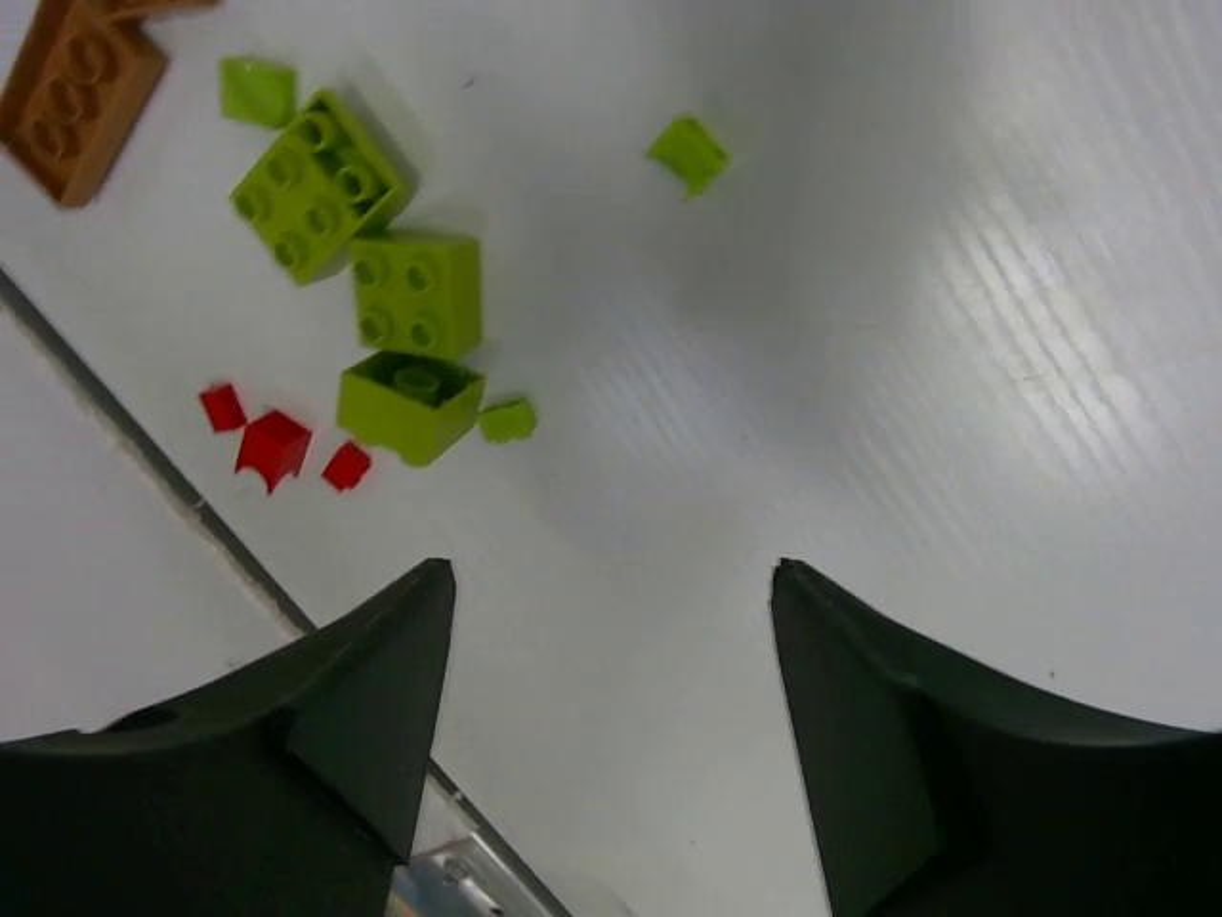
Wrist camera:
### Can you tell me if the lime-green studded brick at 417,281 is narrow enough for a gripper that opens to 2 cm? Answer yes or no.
no

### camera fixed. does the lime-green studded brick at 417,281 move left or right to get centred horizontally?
right

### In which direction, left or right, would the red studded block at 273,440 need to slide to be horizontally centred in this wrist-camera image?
right

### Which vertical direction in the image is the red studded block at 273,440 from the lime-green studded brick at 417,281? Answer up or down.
down

